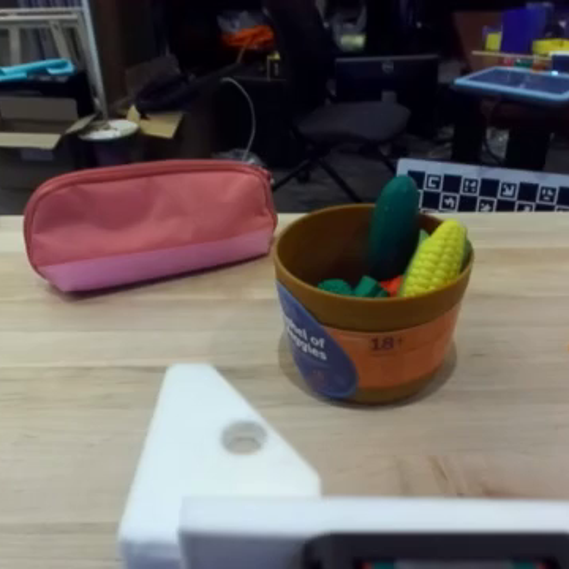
What's the actual width across the pink pouch? No need to be exact.
109 mm
What's the distance from my viewpoint to the orange-brown bucket? No need to be exact.
356 mm
Check the length of the pink pouch. No need to be exact.
234 mm
